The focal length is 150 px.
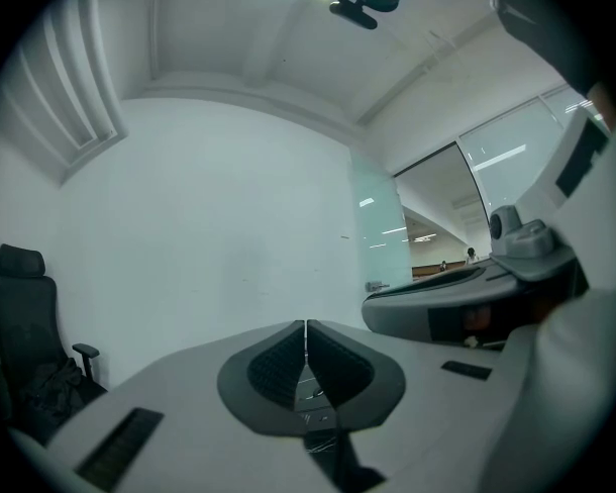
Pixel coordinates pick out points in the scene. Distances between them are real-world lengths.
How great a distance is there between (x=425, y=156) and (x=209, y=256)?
237.7 cm

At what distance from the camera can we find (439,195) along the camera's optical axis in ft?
8.778

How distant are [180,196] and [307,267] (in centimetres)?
91.6

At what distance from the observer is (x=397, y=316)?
0.087 metres

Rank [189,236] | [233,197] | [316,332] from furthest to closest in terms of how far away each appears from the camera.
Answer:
[233,197] > [189,236] > [316,332]

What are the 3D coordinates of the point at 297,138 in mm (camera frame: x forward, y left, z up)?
(1210, 92, 973)

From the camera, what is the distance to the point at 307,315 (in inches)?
37.18

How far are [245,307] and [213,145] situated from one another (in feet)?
3.591

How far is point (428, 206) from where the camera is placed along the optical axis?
110.20 inches

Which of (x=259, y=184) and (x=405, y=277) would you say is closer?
(x=259, y=184)

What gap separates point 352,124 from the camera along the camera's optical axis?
199.0cm

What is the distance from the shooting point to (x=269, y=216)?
0.962 meters

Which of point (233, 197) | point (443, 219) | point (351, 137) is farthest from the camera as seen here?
point (443, 219)

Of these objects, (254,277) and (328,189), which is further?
(328,189)

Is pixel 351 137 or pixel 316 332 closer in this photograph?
pixel 316 332

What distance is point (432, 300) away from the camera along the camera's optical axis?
67 mm

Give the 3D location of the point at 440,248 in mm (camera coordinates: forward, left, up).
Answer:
(3926, -4159, -43)

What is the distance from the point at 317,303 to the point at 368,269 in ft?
1.844

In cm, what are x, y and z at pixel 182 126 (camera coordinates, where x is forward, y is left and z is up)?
(74.2, 91.2, 88.1)

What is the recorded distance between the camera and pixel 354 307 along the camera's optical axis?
1.136 m

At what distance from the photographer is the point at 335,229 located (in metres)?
1.201

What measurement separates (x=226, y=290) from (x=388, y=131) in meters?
2.859

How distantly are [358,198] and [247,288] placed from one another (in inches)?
47.85
